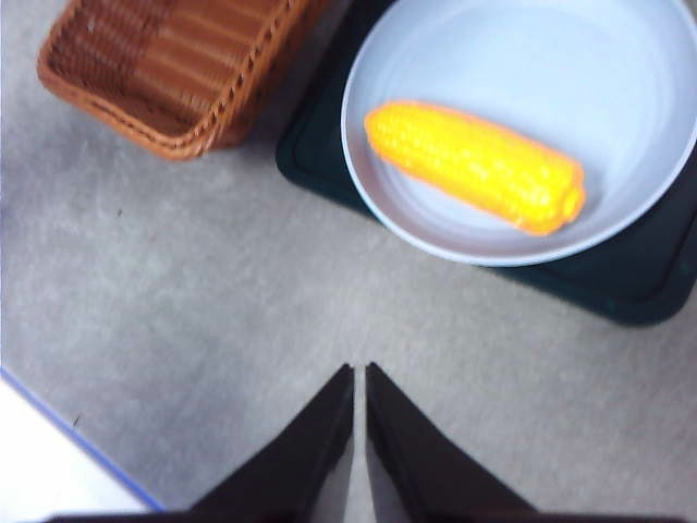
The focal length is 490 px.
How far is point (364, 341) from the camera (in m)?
0.30
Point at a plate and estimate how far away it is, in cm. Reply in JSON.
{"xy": [523, 55], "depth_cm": 30.8}
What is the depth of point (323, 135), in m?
0.35
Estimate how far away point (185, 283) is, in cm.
35.7
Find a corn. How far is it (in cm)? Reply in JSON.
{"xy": [474, 166], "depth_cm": 25.9}
